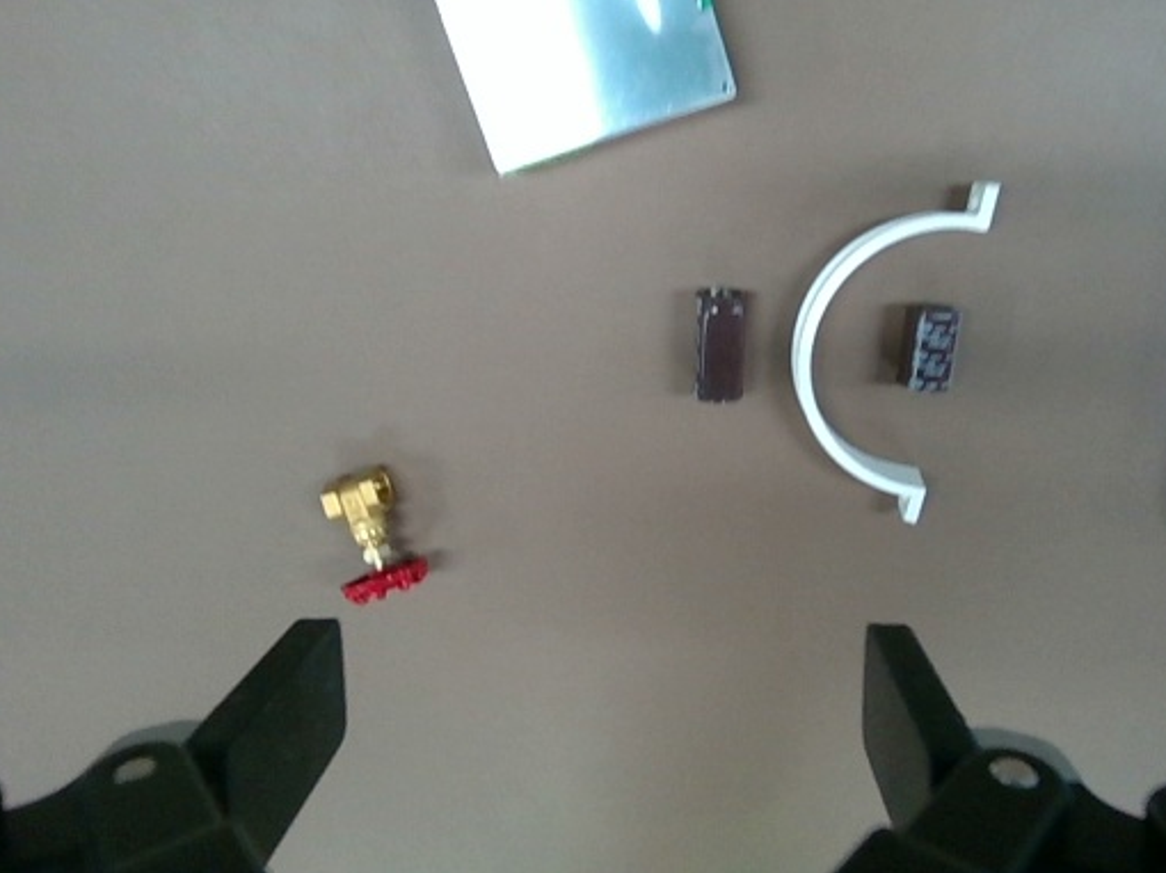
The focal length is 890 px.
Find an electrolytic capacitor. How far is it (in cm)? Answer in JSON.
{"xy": [721, 343], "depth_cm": 49.5}
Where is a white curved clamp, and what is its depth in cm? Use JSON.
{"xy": [808, 353], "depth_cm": 49.7}
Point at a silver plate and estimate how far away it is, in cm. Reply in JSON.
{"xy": [584, 33], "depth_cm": 44.0}
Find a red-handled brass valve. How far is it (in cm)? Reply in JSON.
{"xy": [373, 533], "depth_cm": 52.7}
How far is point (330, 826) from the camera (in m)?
0.600
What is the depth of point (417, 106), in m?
0.486
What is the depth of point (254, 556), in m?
0.551
